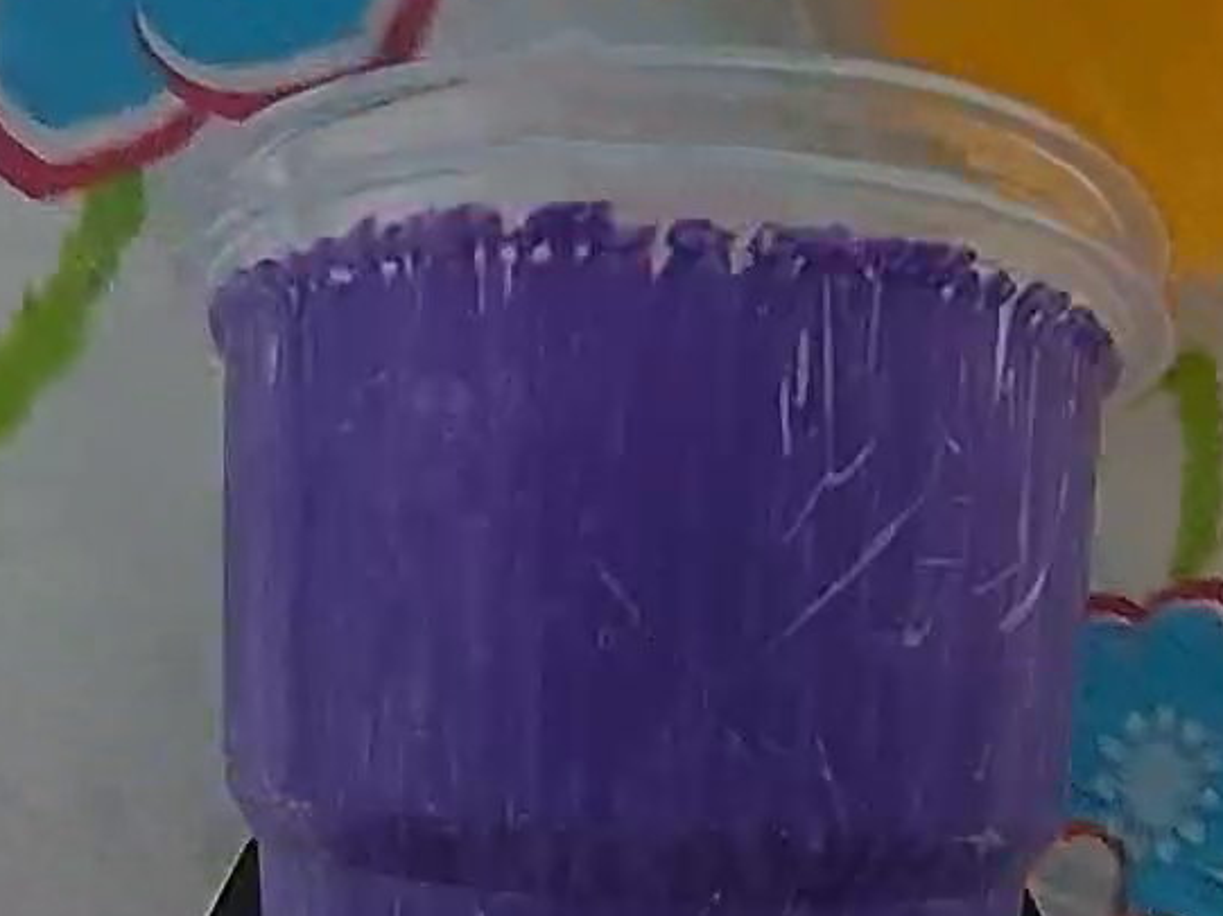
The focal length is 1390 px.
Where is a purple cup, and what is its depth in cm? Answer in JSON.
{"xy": [649, 815], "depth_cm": 7.4}
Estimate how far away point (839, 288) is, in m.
0.075
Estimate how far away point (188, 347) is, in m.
0.150
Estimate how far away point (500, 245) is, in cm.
7.4
